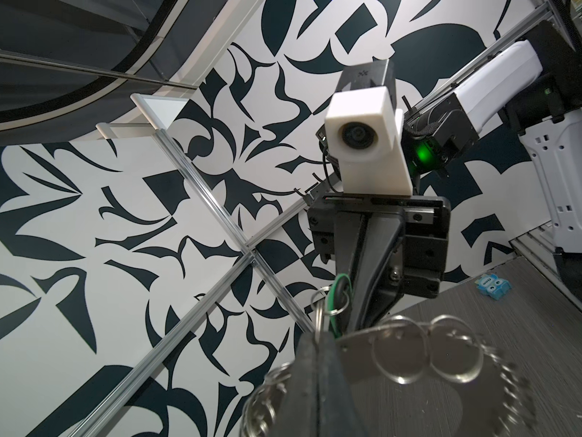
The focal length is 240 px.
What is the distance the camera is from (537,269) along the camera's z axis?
0.523 metres

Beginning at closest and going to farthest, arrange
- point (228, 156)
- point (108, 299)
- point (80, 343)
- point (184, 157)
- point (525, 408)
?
point (525, 408)
point (80, 343)
point (108, 299)
point (228, 156)
point (184, 157)

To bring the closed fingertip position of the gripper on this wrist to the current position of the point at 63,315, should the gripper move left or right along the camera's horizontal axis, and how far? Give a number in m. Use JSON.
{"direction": "left", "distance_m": 0.435}

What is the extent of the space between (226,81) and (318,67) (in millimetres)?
300

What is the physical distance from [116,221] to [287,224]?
479mm

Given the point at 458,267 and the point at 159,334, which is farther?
the point at 458,267

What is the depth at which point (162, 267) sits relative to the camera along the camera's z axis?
698 mm

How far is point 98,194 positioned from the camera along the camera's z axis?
2.177ft

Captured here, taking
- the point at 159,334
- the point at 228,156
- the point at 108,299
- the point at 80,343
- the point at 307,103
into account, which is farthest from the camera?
the point at 228,156

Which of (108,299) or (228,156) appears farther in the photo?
(228,156)

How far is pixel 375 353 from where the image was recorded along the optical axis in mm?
96

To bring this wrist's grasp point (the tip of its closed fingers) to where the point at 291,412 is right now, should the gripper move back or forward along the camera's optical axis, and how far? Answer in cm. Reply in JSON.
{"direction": "back", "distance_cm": 3.5}

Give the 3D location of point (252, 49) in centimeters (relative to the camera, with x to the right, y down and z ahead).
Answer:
(-11.1, -46.6, 71.5)

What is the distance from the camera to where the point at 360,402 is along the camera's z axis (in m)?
0.606

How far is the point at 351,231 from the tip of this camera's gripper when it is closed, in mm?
79

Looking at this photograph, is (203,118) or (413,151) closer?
(413,151)

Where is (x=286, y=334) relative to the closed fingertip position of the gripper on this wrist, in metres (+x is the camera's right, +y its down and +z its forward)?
(-0.020, 0.343, 0.805)

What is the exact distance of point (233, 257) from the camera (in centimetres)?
89.9

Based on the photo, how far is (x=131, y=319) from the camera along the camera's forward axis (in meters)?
0.590

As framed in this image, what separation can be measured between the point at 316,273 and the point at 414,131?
71.5cm

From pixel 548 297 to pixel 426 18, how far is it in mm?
654

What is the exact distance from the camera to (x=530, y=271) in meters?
0.531

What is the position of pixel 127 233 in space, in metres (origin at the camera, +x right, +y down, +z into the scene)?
(-0.415, 0.034, 0.673)

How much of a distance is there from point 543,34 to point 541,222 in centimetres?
52.5

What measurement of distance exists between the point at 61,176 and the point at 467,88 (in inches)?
32.42

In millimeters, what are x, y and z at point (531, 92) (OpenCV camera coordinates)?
(357, -175, 321)

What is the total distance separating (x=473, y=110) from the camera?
0.851 feet
